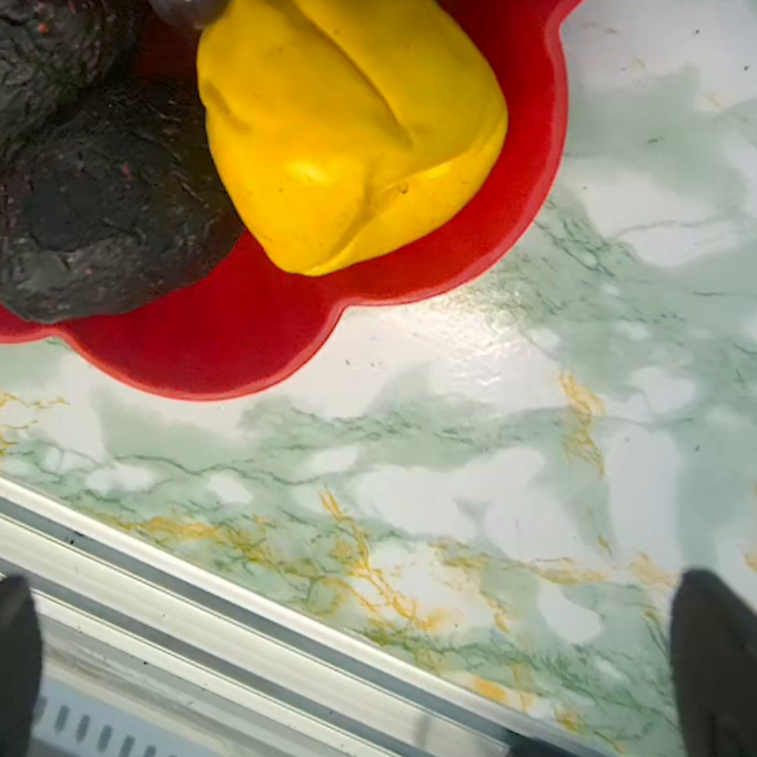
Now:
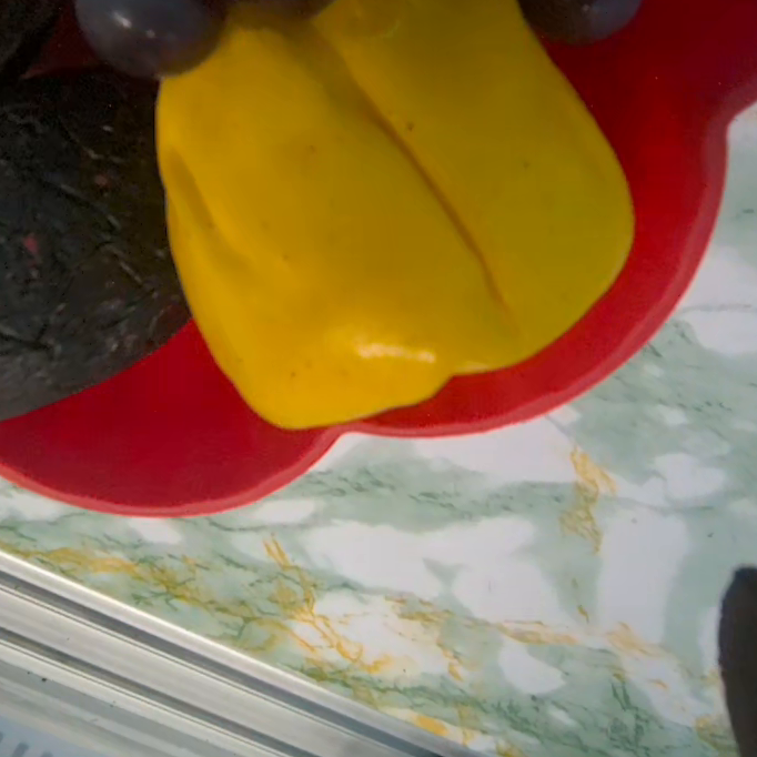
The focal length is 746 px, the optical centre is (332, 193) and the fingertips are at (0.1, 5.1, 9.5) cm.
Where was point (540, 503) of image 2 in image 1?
[543, 430]
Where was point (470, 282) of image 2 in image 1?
[371, 116]
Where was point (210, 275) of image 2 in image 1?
[230, 140]
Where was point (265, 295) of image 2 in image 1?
[260, 138]
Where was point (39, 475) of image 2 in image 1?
[135, 371]
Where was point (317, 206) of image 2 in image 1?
[285, 80]
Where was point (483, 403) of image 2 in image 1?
[439, 265]
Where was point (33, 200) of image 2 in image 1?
[126, 143]
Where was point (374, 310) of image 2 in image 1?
[316, 136]
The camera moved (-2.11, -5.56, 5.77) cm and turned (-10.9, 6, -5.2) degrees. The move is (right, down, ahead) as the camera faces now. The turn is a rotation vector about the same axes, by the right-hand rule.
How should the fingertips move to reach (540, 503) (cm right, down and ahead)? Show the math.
Match in image 1: (543, 430)
Lens distortion: small
Without the rotation = (543, 430) rotated by (10.9, -6, 5.2) degrees = (439, 291)
Shift in y = 291 - 503 = -212 px
Pixels from centre = 291 - 193 = 98 px
Depth = (focal length × move down - pixels from centre × move ahead) / shift = (746 × (-5.56) - 98 × 5.77) / (-212) = (-4147.76 - 565.46) / (-212) = -4713.22 / (-212) = 22.2 cm
Right of the camera ≈ 6.2 cm
Down from the camera ≈ 8.7 cm
Offset = (right, down, depth) - fingertips = (6.2, 8.7, 22.2) - (0.1, 5.1, 9.5) = (6.1, 3.6, 12.7) cm
Would the fingertips close on that exact spot? no
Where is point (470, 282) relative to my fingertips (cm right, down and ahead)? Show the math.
Match in image 1: (371, 116)
Lens distortion: small
Without the rotation = (371, 116) rotated by (10.9, -6, 5.2) degrees = (306, -32)
Shift in y = -32 - 282 = -314 px
Pixels from centre = -32 - 193 = -225 px
Depth = (focal length × move down - pixels from centre × move ahead) / shift = (746 × (-5.56) - (-225) × 5.77) / (-314) = (-4147.76 - (-1298.25)) / (-314) = -2849.51 / (-314) = 9.1 cm
Right of the camera = (x - centre x) × depth / focal length = (470 - 332) × 9.1 / 746 = 1.7 cm
Down from the camera = (y - centre y) × depth / focal length = (282 - 193) × 9.1 / 746 = 1.1 cm
Offset = (right, down, depth) - fingertips = (1.7, 1.1, 9.1) - (0.1, 5.1, 9.5) = (1.6, -4.0, -0.4) cm
Would the fingertips close on that exact spot? no
